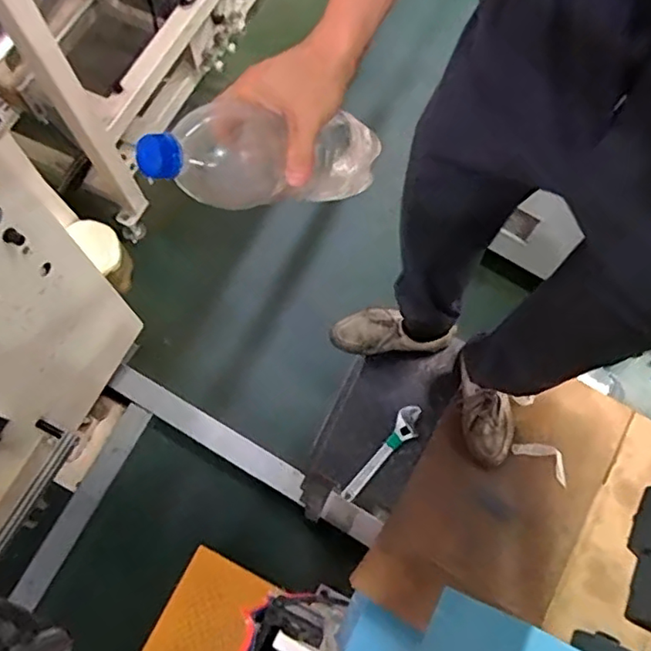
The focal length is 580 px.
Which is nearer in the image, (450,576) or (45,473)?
(450,576)

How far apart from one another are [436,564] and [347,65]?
1.009m

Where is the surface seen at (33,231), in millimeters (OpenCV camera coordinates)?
(-752, -243, 1490)

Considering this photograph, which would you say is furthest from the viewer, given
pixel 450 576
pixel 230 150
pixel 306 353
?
pixel 306 353

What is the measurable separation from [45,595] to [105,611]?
8.78 inches

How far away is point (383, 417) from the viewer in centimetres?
124.8

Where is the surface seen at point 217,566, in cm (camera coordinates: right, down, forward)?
(-37.4, 83.8, 201.2)

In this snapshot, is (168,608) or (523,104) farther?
(168,608)

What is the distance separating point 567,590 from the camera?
1137 millimetres

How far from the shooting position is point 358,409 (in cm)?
125.8

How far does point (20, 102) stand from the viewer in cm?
211.0

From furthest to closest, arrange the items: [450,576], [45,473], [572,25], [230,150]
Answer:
[45,473] → [450,576] → [572,25] → [230,150]

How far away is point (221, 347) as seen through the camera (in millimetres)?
2547

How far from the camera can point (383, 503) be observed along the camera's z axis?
1213 millimetres

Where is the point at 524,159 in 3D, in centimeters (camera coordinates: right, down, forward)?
(22.2, -18.5, 64.4)

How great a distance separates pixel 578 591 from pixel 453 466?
1.085 feet

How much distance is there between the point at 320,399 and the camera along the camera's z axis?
2.395m

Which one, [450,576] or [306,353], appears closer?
[450,576]

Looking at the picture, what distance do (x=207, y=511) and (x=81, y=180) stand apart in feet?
5.005

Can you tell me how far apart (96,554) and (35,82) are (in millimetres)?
1776

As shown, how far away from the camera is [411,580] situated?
1167 mm

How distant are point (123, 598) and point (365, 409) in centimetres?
147.8

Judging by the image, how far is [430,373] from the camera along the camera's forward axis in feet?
4.231
